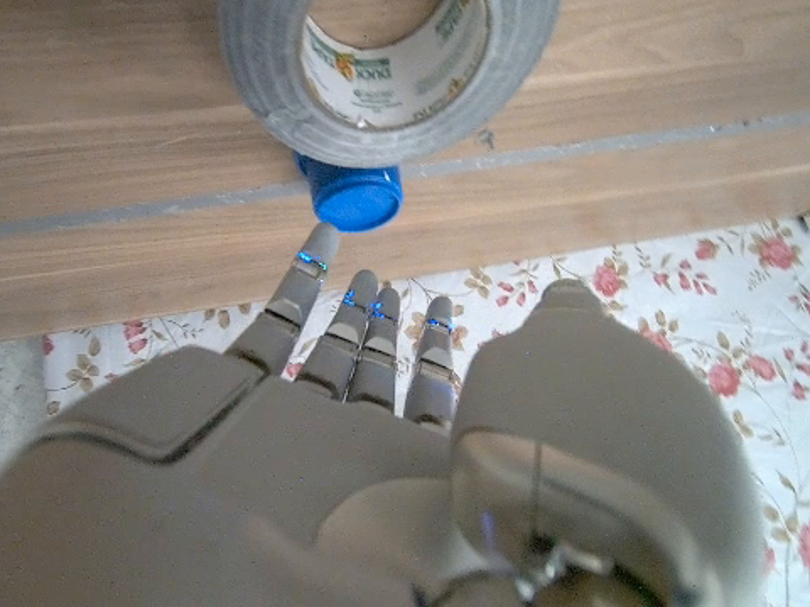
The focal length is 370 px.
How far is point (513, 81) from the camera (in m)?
0.174
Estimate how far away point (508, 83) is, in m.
0.175
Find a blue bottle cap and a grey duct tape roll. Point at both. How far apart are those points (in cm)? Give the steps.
Blue bottle cap: at (356, 193), depth ~ 25.0 cm
Grey duct tape roll: at (375, 63), depth ~ 20.4 cm
Difference across the image ~ 5.3 cm
Depth difference = 25.0 - 20.4 = 4.6 cm
Distance = sqrt(difference across the image**2 + depth difference**2) = sqrt(5.3**2 + 4.6**2) = 7.0 cm
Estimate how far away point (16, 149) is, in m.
0.226
